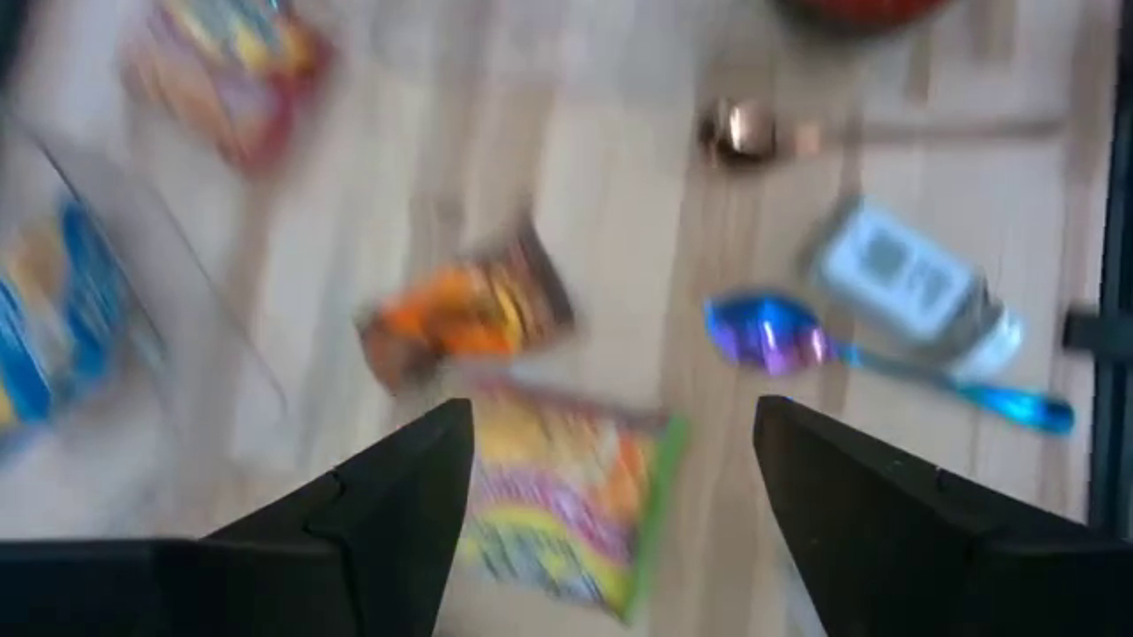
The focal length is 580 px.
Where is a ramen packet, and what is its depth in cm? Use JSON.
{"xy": [576, 457], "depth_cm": 30.2}
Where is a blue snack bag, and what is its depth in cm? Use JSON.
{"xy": [64, 291], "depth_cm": 33.8}
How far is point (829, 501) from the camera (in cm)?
8.2
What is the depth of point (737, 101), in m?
0.351
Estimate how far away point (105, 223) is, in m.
0.388
